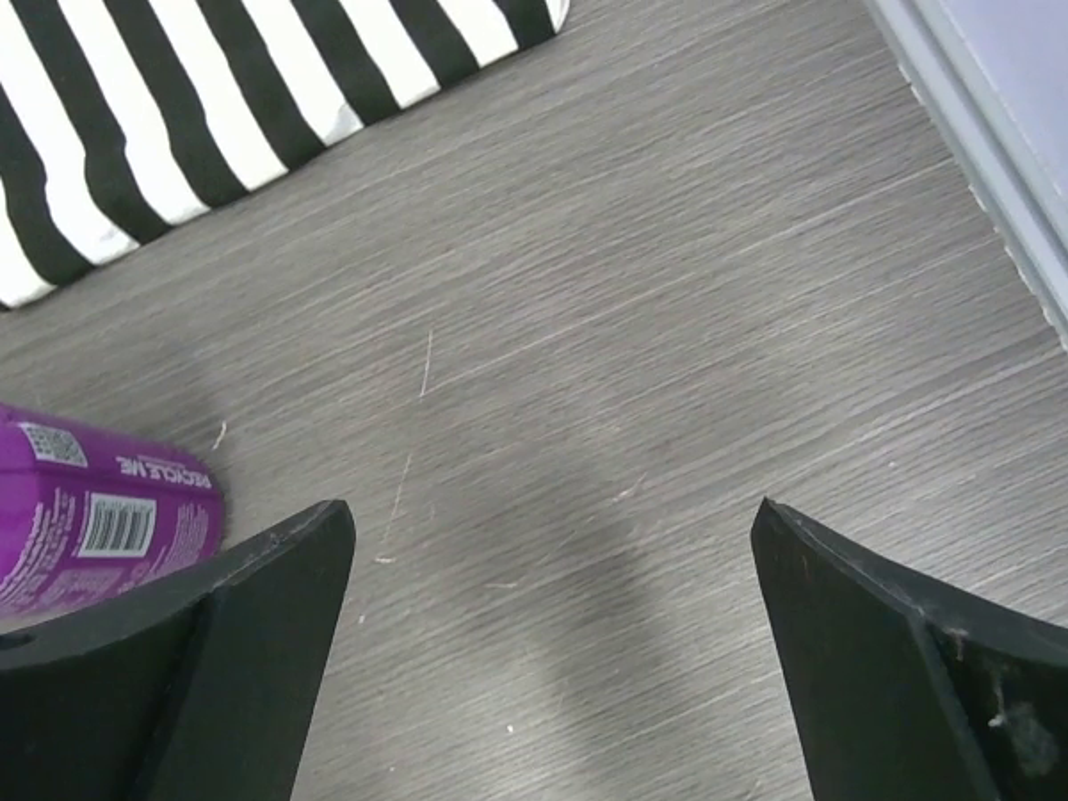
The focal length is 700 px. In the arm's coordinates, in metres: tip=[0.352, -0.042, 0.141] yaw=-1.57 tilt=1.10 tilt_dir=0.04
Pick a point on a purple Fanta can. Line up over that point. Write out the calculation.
Purple Fanta can: at (104, 511)
Going straight down, the gripper lands at: (581, 554)
Gap right in the picture ≈ -0.142 m
Gap up in the picture ≈ 0.010 m
Picture right, in the arm's axes = (cos(yaw), sin(yaw)) = (cos(-1.57), sin(-1.57)) = (0.001, -1.000)
Picture up, in the arm's axes = (-sin(yaw), cos(yaw)) = (1.000, 0.001)
Move = gap right × picture right + gap up × picture up = -0.142 × (0.001, -1.000) + 0.010 × (1.000, 0.001) = (0.010, 0.142) m
New position = tip + move = (0.352, -0.042) + (0.010, 0.142) = (0.362, 0.100) m
Length of the move = √(0.010² + 0.142²) = 0.142 m
Lined up before the move (within 0.02 m)? 0.142 ≥ 0.02, so no
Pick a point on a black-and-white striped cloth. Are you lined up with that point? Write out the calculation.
Black-and-white striped cloth: at (152, 111)
Going straight down, the gripper lands at: (581, 554)
Gap right in the picture ≈ -0.189 m
Gap up in the picture ≈ 0.196 m
Picture right, in the arm's axes = (cos(yaw), sin(yaw)) = (cos(-1.57), sin(-1.57)) = (0.001, -1.000)
Picture up, in the arm's axes = (-sin(yaw), cos(yaw)) = (1.000, 0.001)
Move = gap right × picture right + gap up × picture up = -0.189 × (0.001, -1.000) + 0.196 × (1.000, 0.001) = (0.196, 0.189) m
New position = tip + move = (0.352, -0.042) + (0.196, 0.189) = (0.548, 0.147) m
Length of the move = √(0.196² + 0.189²) = 0.272 m
Lined up (within 0.02 m)? 0.272 ≥ 0.02, so no
